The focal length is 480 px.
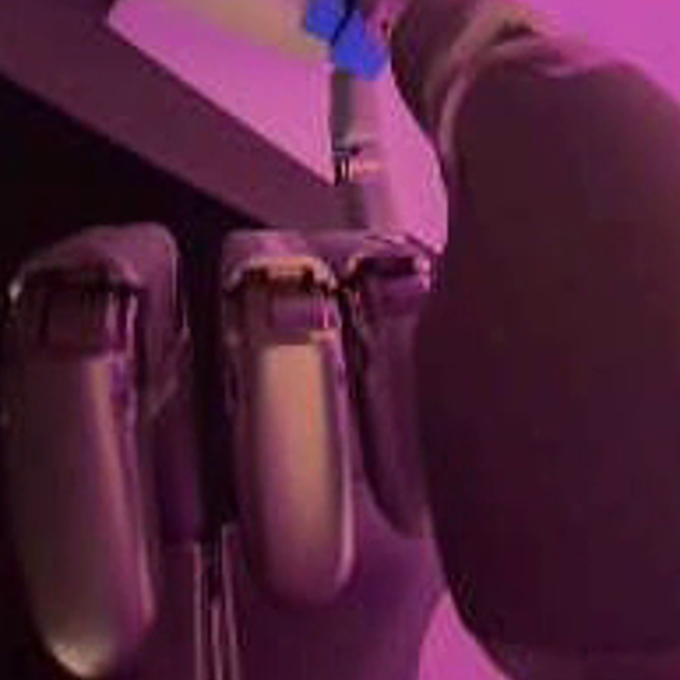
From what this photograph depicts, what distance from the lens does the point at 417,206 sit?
233 millimetres

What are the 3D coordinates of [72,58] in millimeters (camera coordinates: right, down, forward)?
(-109, -78, 161)

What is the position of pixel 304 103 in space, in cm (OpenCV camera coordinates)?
(-1.5, -6.7, 16.3)

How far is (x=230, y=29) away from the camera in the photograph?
0.431ft

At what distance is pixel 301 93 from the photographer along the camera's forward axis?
156 mm

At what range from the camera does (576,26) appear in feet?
0.292

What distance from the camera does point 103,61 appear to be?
0.527 ft

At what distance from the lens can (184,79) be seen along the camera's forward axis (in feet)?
0.524

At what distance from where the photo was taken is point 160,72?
0.161 meters

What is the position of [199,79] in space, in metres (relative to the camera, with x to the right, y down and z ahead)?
(-0.053, -0.071, 0.158)

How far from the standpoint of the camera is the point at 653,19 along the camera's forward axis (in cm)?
8.0

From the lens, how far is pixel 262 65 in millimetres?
144
